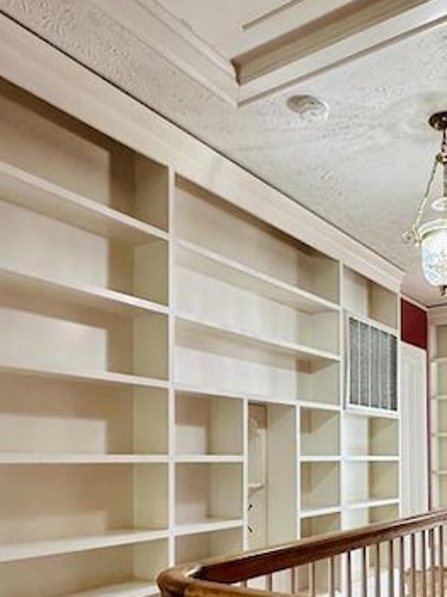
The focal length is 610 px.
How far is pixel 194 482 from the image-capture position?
11.4 ft

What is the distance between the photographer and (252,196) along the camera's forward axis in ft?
12.3

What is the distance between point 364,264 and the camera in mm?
4834

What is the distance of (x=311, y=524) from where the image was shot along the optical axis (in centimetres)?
409

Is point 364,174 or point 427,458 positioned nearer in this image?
point 364,174

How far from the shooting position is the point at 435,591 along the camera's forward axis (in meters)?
2.23

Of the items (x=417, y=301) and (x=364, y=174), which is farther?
(x=417, y=301)

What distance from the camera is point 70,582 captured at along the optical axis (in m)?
2.76

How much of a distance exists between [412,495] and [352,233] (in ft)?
8.60

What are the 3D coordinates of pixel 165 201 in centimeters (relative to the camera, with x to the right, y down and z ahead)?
(-25, -42, 328)

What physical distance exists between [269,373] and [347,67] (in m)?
1.97

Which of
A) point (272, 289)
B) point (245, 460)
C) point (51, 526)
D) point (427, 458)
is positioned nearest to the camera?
point (51, 526)

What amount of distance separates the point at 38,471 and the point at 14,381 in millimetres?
395

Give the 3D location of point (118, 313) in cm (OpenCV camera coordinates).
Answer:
(-49, 11, 321)

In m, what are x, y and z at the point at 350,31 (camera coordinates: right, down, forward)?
(0.49, -0.94, 2.50)

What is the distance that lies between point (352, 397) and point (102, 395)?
2011 mm

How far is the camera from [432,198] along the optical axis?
149 inches

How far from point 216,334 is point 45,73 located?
145cm

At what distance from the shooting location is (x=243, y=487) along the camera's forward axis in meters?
3.37

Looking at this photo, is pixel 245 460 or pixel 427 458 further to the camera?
pixel 427 458

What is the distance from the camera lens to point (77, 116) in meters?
2.97

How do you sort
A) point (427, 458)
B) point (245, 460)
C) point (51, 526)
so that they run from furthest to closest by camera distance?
point (427, 458)
point (245, 460)
point (51, 526)

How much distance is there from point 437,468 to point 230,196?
12.8 feet
